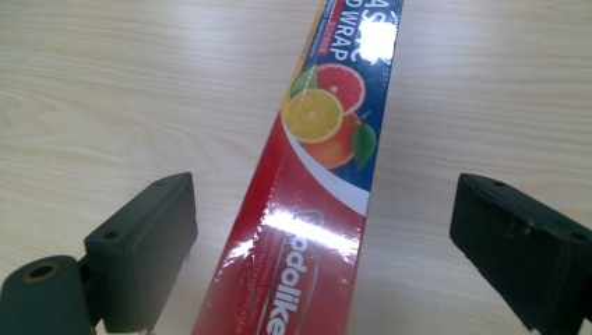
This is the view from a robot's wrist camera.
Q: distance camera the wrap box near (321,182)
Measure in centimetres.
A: 12.5
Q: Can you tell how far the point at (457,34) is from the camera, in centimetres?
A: 23.7
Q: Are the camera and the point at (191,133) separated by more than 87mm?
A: yep
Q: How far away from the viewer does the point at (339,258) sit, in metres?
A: 0.108
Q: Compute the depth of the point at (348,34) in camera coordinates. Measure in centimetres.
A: 16.8
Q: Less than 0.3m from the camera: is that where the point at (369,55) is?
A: yep
